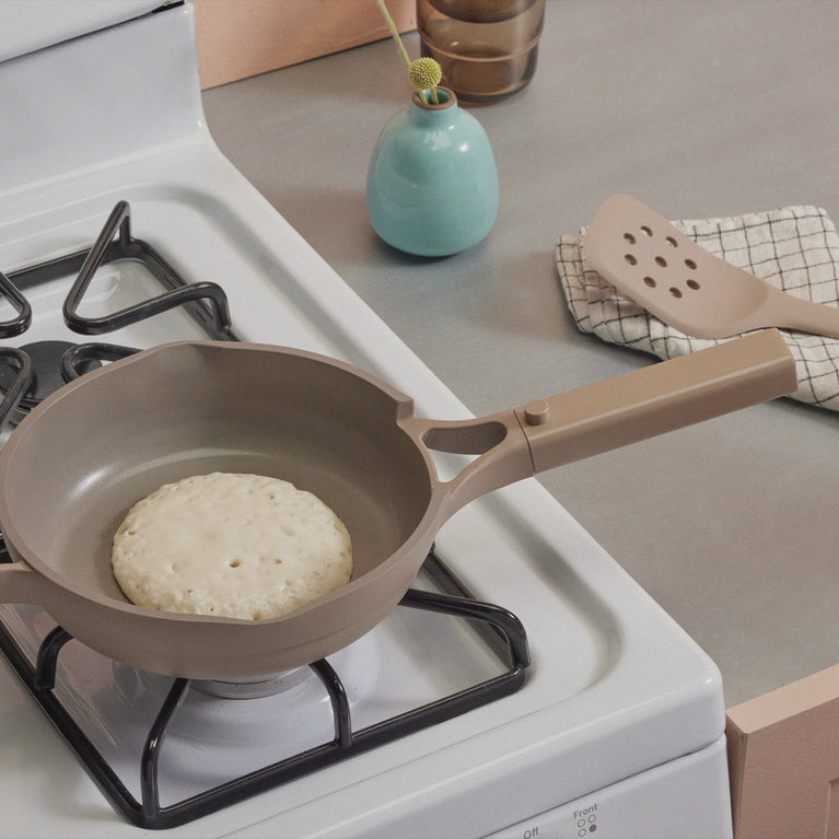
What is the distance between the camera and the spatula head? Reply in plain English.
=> Estimated at 117.5 centimetres.
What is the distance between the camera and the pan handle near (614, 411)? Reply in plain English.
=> Estimated at 91.1 centimetres.
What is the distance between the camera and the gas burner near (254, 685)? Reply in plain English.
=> Estimated at 92.7 centimetres.
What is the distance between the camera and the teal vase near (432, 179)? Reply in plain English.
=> Estimated at 121.3 centimetres.
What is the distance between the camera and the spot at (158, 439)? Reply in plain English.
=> Estimated at 100.2 centimetres.
